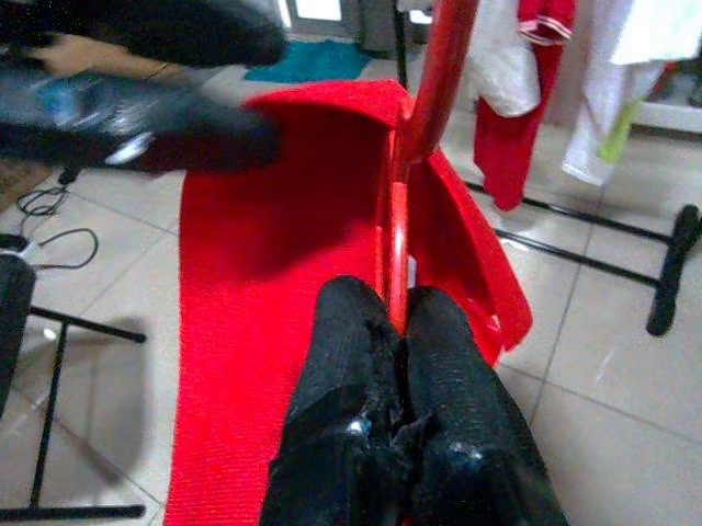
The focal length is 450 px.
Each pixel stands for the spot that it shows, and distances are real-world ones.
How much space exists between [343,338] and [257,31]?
0.380 feet

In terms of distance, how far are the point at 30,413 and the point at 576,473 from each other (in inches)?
43.03

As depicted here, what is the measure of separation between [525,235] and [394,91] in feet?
3.34

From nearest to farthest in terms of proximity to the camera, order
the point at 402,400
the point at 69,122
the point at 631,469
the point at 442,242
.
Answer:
the point at 402,400 < the point at 69,122 < the point at 442,242 < the point at 631,469

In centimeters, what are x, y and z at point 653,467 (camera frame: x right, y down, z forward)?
(50.0, 34.1, 72.3)

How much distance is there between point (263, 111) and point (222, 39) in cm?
3.9

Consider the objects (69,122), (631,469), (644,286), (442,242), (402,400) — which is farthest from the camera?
(644,286)

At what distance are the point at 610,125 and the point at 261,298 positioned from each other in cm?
76.2

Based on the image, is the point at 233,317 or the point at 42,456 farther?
the point at 42,456

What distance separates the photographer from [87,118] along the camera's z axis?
0.318ft

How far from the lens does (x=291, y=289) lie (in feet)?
0.49

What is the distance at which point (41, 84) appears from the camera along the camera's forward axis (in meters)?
0.10

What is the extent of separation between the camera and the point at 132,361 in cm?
100.4

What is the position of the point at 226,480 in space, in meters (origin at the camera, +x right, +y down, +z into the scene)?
(-0.035, 0.062, 0.124)

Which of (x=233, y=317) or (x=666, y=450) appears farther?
(x=666, y=450)

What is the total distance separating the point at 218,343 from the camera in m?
0.15

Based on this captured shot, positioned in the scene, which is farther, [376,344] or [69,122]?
[69,122]

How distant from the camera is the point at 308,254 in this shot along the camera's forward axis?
0.15m

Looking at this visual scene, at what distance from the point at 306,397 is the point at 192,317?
0.317 ft

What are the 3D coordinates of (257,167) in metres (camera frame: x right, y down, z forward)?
(-0.025, -0.025, 0.119)

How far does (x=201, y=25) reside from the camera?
13.4 cm

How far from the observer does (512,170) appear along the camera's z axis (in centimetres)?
85.2

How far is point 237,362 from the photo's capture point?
143 millimetres
